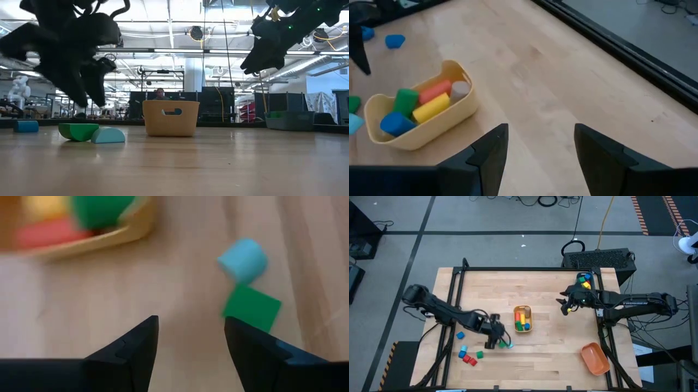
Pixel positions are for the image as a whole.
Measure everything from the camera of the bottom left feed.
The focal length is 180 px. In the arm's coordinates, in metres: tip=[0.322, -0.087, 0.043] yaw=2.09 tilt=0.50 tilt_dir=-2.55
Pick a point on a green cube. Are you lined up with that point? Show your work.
Green cube: at (251, 307)
Where the gripper would land: (190, 325)
Gap right in the picture ≈ 0.048 m
Gap up in the picture ≈ 0.013 m
Picture right, in the arm's axes = (cos(yaw), sin(yaw)) = (cos(2.09), sin(2.09)) = (-0.496, 0.868)
Picture up, in the arm's axes = (-sin(yaw), cos(yaw)) = (-0.868, -0.496)
Move = gap right × picture right + gap up × picture up = 0.048 × (-0.496, 0.868) + 0.013 × (-0.868, -0.496) = (-0.035, 0.035) m
Goal = tip + move = (0.322, -0.087) + (-0.035, 0.035) = (0.287, -0.052) m
Length of the move = √((-0.035)² + 0.035²) = 0.049 m
Lined up (within 0.02 m)? 0.049 ≥ 0.02, so no
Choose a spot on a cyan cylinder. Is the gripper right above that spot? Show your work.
Cyan cylinder: at (243, 259)
Where the gripper would land: (190, 325)
Gap right in the picture ≈ 0.045 m
Gap up in the picture ≈ 0.053 m
Picture right, in the arm's axes = (cos(yaw), sin(yaw)) = (cos(2.09), sin(2.09)) = (-0.496, 0.868)
Picture up, in the arm's axes = (-sin(yaw), cos(yaw)) = (-0.868, -0.496)
Move = gap right × picture right + gap up × picture up = 0.045 × (-0.496, 0.868) + 0.053 × (-0.868, -0.496) = (-0.068, 0.013) m
Goal = tip + move = (0.322, -0.087) + (-0.068, 0.013) = (0.254, -0.074) m
Length of the move = √((-0.068)² + 0.013²) = 0.069 m
Lined up (within 0.02 m)? 0.069 ≥ 0.02, so no
